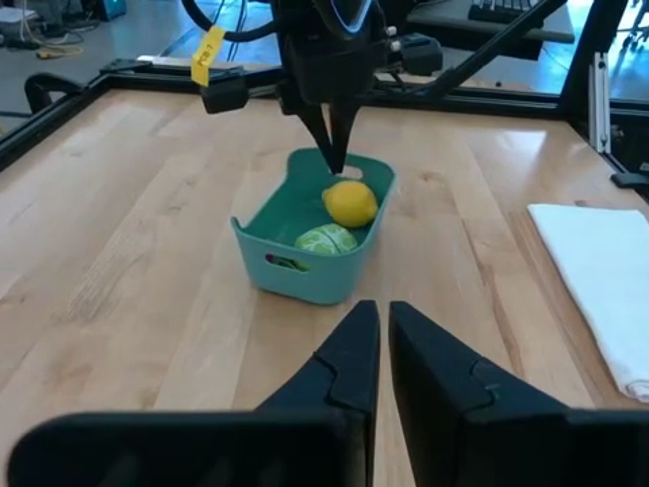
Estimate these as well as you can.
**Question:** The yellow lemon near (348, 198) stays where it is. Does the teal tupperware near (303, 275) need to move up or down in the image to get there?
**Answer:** up

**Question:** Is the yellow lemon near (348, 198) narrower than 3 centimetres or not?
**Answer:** no

